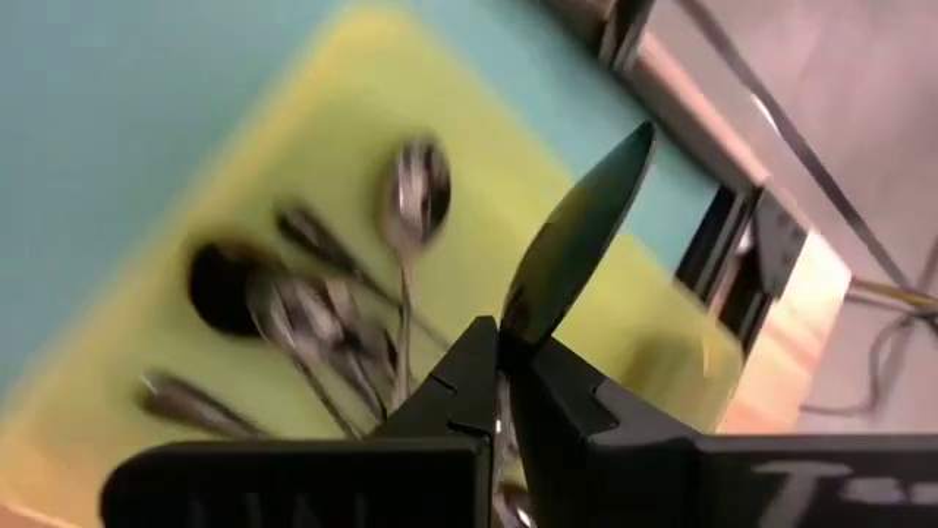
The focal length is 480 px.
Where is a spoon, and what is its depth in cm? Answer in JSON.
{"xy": [173, 401], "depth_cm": 19.9}
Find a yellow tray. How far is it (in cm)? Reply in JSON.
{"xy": [378, 87], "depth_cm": 22.7}
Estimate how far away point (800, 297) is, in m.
0.35
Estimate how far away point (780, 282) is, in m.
0.33
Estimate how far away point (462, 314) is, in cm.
25.0
